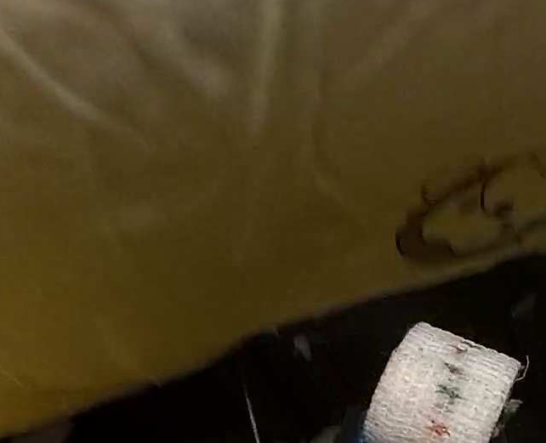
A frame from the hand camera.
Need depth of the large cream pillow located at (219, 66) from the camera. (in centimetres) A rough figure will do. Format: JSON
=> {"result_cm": 10}
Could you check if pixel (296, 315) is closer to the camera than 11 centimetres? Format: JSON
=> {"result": false}
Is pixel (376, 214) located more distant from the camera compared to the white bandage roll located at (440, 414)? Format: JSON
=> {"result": true}
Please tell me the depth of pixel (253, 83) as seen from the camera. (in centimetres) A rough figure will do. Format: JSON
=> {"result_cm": 11}
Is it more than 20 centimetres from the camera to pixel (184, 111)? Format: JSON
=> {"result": false}
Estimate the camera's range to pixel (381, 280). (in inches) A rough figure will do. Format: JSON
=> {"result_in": 8}
